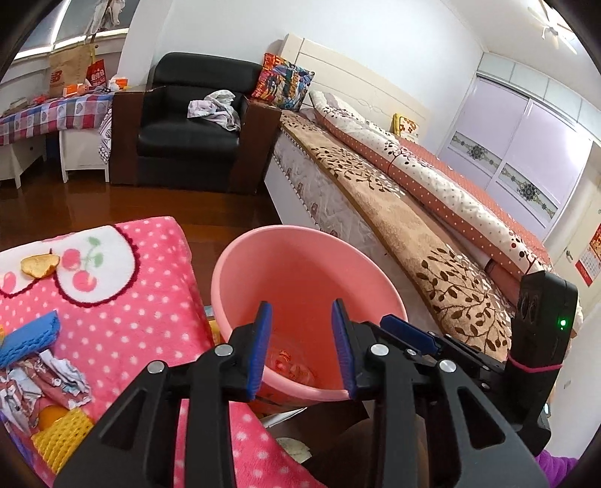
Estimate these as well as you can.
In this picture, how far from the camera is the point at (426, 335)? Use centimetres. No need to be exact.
16 centimetres
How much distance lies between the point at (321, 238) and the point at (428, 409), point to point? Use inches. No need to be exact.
11 inches
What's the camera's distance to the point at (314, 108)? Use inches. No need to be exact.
50 inches
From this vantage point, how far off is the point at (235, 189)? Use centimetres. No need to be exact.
124 centimetres
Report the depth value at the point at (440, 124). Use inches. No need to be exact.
81 inches
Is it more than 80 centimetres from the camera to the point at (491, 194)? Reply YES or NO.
YES
